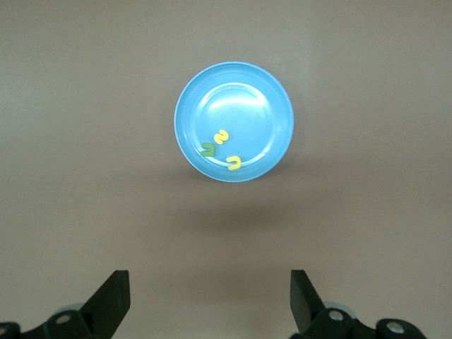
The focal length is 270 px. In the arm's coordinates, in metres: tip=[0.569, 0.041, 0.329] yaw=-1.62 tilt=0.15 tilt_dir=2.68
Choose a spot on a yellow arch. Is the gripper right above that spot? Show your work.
Yellow arch: pixel (235, 165)
Where the gripper would land: (233, 166)
Gap right in the image ≈ 0.003 m
Gap up in the image ≈ 0.000 m
Image right, in the arm's axes = (cos(yaw), sin(yaw)) = (cos(-1.62), sin(-1.62)) = (-0.049, -0.999)
Image up, in the arm's axes = (-sin(yaw), cos(yaw)) = (0.999, -0.049)
Move = gap right × image right + gap up × image up = 0.003 × (-0.049, -0.999) + 0.000 × (0.999, -0.049) = (0.000, -0.003) m
Target = tip + move = (0.569, 0.041) + (0.000, -0.003) = (0.569, 0.038) m
Distance to move = √(0.000² + (-0.003)²) = 0.003 m
Lined up (within 0.02 m)? 0.003 < 0.02, so yes
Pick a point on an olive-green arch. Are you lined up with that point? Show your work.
Olive-green arch: pixel (209, 150)
Where the gripper would land: (233, 166)
Gap right in the image ≈ -0.043 m
Gap up in the image ≈ 0.027 m
Image right, in the arm's axes = (cos(yaw), sin(yaw)) = (cos(-1.62), sin(-1.62)) = (-0.049, -0.999)
Image up, in the arm's axes = (-sin(yaw), cos(yaw)) = (0.999, -0.049)
Move = gap right × image right + gap up × image up = -0.043 × (-0.049, -0.999) + 0.027 × (0.999, -0.049) = (0.029, 0.042) m
Target = tip + move = (0.569, 0.041) + (0.029, 0.042) = (0.598, 0.083) m
Distance to move = √(0.029² + 0.042²) = 0.051 m
Lined up (within 0.02 m)? 0.051 ≥ 0.02, so no
